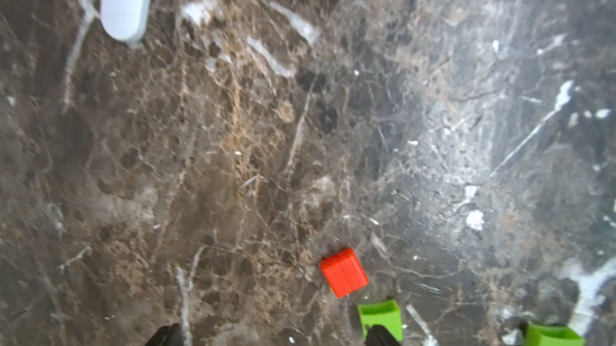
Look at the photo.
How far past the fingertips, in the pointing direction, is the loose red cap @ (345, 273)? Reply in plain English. The along-axis distance from the fingertips to the loose red cap @ (345, 273) works out to 1.4 in.
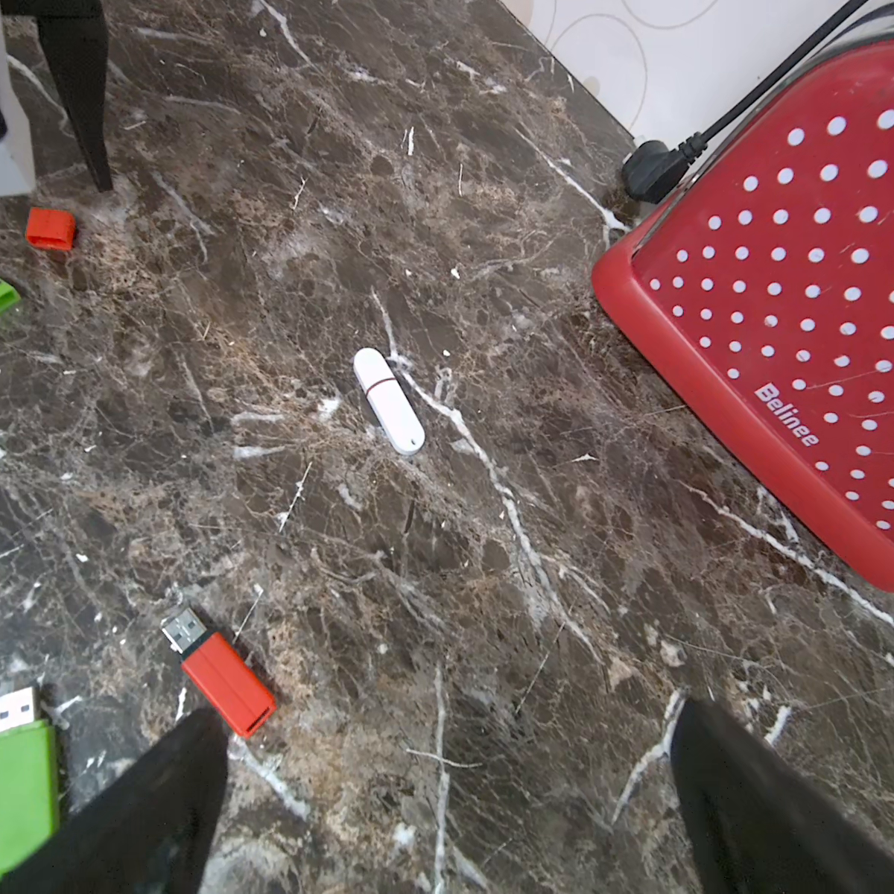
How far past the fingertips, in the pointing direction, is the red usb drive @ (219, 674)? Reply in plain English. The along-axis distance from the fingertips to the red usb drive @ (219, 674) works out to 3.1 in.
